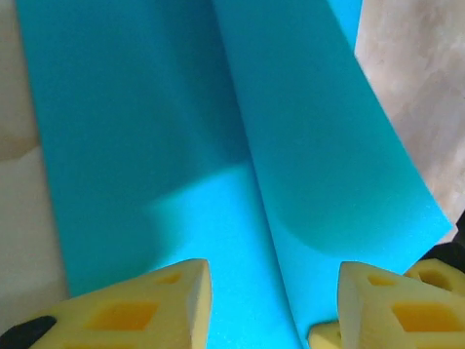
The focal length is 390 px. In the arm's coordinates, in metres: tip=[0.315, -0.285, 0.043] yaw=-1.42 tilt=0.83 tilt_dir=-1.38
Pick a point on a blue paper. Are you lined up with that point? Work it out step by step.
Blue paper: pixel (153, 177)
Where the gripper would land, going straight down: (208, 234)
Offset right in the picture ≈ -0.014 m
Offset up in the picture ≈ 0.023 m
Picture right, in the arm's axes = (cos(yaw), sin(yaw)) = (cos(-1.42), sin(-1.42)) = (0.150, -0.989)
Picture up, in the arm's axes = (-sin(yaw), cos(yaw)) = (0.989, 0.150)
Move = offset right × picture right + offset up × picture up = -0.014 × (0.150, -0.989) + 0.023 × (0.989, 0.150) = (0.021, 0.017) m
Goal = tip + move = (0.315, -0.285) + (0.021, 0.017) = (0.336, -0.268) m
Length of the move = √(0.021² + 0.017²) = 0.027 m
Lined up (within 0.02 m)? 0.027 ≥ 0.02, so no
